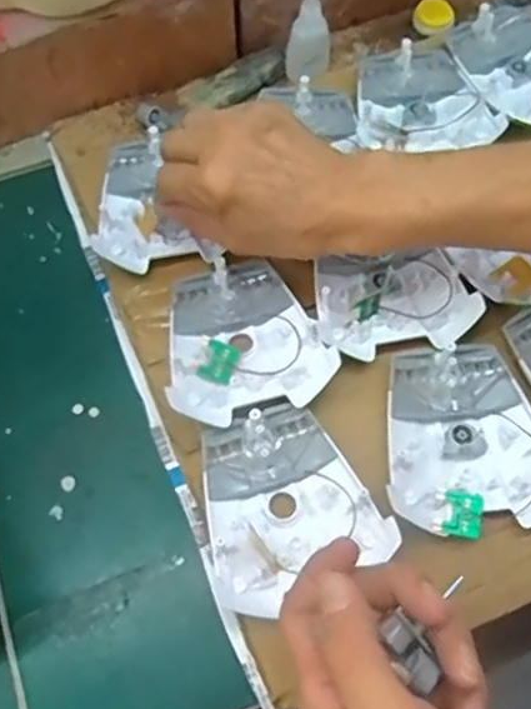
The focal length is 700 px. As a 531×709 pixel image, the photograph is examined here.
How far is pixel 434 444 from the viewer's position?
1.397ft

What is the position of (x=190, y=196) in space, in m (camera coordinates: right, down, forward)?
(-0.042, -0.089, 0.393)

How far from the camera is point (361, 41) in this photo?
22.89 inches

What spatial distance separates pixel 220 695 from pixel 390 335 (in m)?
0.229

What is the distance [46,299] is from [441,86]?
0.332 meters

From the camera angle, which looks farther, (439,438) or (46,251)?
(46,251)

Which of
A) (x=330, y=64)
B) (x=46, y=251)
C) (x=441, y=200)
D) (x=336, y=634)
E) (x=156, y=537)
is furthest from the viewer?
(x=330, y=64)

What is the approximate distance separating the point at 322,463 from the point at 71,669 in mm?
180

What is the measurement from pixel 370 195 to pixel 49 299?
0.235m

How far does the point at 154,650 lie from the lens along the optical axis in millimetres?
391

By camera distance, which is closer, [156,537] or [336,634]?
[336,634]

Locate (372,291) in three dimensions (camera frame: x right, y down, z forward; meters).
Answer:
(0.069, -0.041, 0.459)

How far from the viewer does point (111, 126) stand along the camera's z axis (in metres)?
0.536

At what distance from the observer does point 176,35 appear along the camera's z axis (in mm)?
511

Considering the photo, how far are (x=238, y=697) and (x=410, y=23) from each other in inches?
20.37

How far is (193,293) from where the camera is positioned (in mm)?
465

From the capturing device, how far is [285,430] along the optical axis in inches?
16.78

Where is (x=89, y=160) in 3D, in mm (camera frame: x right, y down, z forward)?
(-133, -146, 523)

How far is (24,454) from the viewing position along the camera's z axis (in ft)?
1.434

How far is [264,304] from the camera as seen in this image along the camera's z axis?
18.03 inches

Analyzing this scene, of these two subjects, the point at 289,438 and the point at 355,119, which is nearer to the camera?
the point at 289,438

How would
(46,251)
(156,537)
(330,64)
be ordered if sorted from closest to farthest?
(156,537), (46,251), (330,64)

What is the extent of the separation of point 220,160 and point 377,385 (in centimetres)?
16.7
